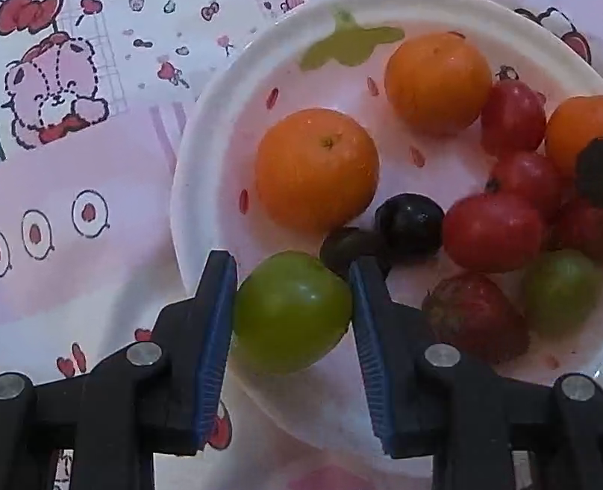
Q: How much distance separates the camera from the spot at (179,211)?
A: 6 in.
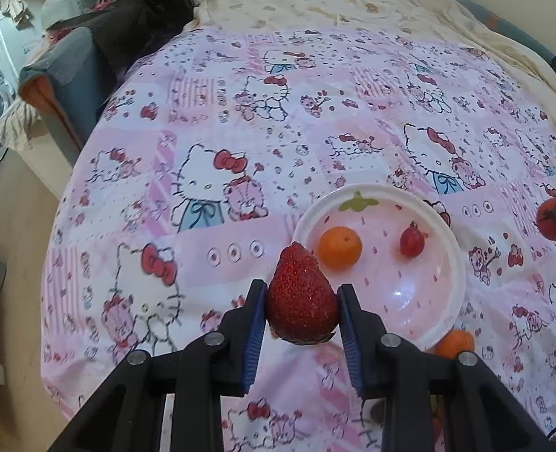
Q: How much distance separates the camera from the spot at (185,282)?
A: 10 in.
